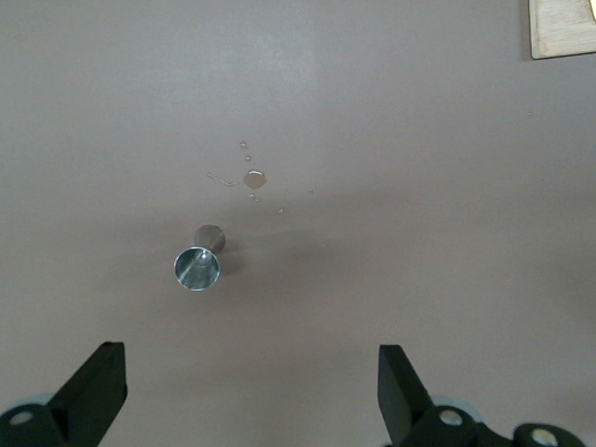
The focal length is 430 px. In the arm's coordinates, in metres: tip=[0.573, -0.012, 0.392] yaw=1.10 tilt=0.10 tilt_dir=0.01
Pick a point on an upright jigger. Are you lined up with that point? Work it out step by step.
Upright jigger: pixel (199, 264)
Where the gripper would land: (258, 182)
Error right in the image ≈ -0.066 m
Error up in the image ≈ -0.072 m
Image right, in the arm's axes = (cos(yaw), sin(yaw)) = (cos(1.10), sin(1.10)) = (0.454, 0.891)
Image up, in the arm's axes = (-sin(yaw), cos(yaw)) = (-0.891, 0.454)
Move = error right * image right + error up * image up = -0.066 * (0.454, 0.891) + (-0.072) * (-0.891, 0.454) = (0.034, -0.091) m
Target = tip + move = (0.573, -0.012) + (0.034, -0.091) = (0.607, -0.103) m
Distance to move = sqrt(0.034^2 + (-0.091)^2) = 0.097 m
Lined up (within 0.02 m)? 0.097 >= 0.02, so no
